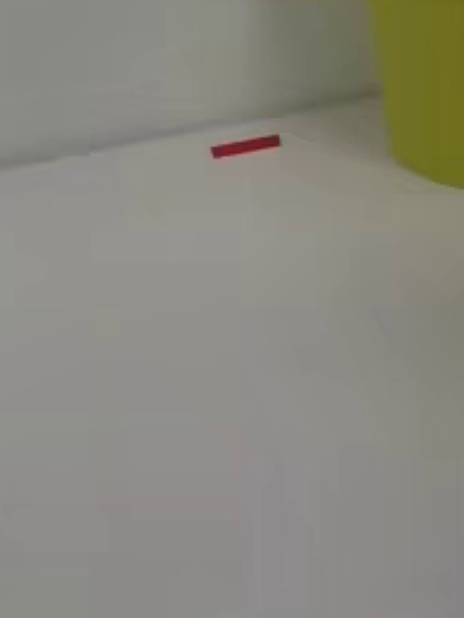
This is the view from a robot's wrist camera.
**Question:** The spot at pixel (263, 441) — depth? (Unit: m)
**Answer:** Around 0.371 meters.

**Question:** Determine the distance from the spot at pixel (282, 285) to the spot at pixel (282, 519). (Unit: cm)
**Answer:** Around 16.0 centimeters.

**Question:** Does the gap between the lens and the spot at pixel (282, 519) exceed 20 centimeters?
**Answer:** Yep.

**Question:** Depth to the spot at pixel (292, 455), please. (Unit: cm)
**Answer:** Around 36.0 centimeters.

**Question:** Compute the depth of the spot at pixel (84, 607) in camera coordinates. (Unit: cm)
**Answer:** Around 30.9 centimeters.

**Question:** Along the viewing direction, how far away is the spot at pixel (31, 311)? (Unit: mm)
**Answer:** Around 483 millimeters.

